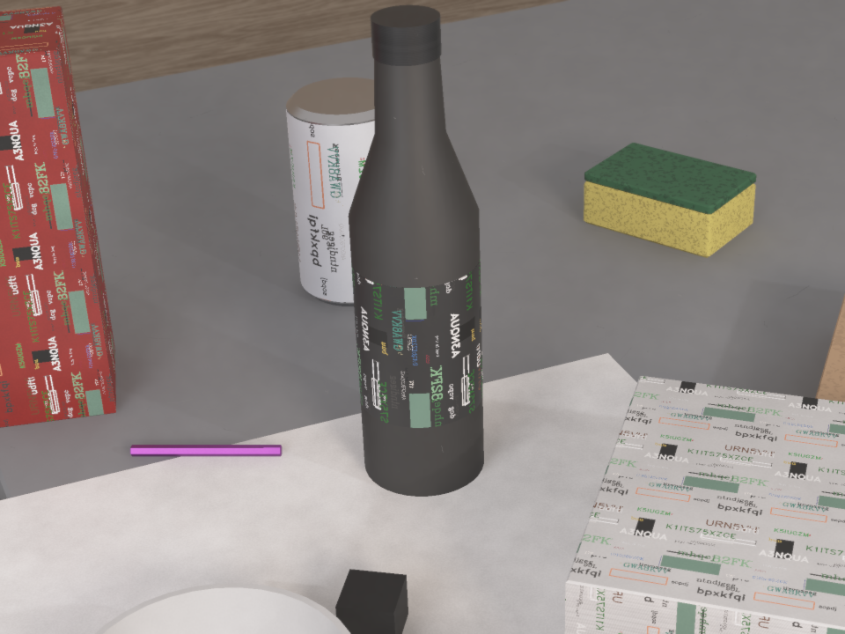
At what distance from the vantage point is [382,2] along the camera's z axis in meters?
3.423

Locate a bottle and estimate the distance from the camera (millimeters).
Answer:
[416,274], 684 millimeters

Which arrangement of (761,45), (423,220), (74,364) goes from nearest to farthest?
1. (423,220)
2. (74,364)
3. (761,45)

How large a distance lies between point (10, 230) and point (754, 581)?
1.310 feet

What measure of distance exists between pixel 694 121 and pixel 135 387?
50.2 centimetres

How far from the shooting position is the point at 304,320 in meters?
0.900

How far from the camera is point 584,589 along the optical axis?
1.939 feet

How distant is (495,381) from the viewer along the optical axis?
0.833 m

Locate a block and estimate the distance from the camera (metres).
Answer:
(373, 602), 0.644 metres

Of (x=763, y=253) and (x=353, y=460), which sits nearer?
(x=353, y=460)

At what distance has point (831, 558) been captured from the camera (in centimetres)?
59.8

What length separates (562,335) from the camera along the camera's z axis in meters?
0.875

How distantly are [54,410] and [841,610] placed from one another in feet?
1.409

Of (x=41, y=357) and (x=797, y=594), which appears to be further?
(x=41, y=357)

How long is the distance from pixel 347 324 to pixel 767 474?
12.49 inches

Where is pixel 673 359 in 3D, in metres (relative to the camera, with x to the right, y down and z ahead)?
(0.139, 0.024, 0.847)

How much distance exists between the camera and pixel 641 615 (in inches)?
23.17

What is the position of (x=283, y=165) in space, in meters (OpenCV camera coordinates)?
(-0.099, -0.108, 1.097)

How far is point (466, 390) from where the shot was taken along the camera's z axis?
725 millimetres
